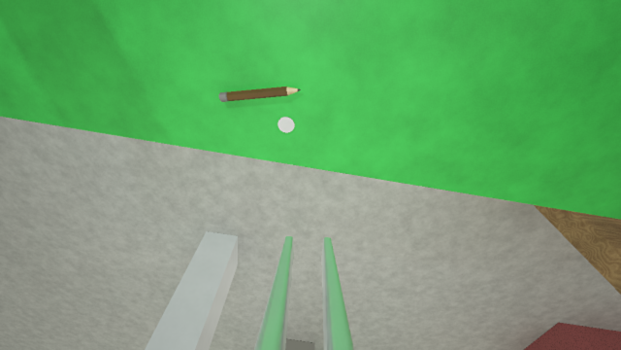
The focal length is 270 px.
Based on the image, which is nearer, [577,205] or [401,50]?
[401,50]

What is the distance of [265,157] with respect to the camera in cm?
33.8

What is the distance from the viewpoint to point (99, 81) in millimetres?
296

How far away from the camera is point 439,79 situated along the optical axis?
275mm

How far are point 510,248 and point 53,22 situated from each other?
1978 mm

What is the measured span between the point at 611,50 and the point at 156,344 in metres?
1.463

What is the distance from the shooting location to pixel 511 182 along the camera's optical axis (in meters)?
0.337

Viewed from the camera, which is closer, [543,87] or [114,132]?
[543,87]

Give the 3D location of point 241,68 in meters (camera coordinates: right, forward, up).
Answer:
(-0.072, 0.280, 0.110)

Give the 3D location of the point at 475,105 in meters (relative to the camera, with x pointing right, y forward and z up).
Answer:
(0.176, 0.287, 0.074)

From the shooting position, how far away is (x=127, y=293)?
201.8 cm

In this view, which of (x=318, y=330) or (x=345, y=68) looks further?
(x=318, y=330)

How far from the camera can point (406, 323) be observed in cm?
203.1

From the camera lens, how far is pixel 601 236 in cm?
82.7

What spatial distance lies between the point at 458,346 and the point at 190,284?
7.034 feet

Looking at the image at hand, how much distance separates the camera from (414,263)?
65.49 inches

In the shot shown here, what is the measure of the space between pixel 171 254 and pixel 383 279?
4.546ft
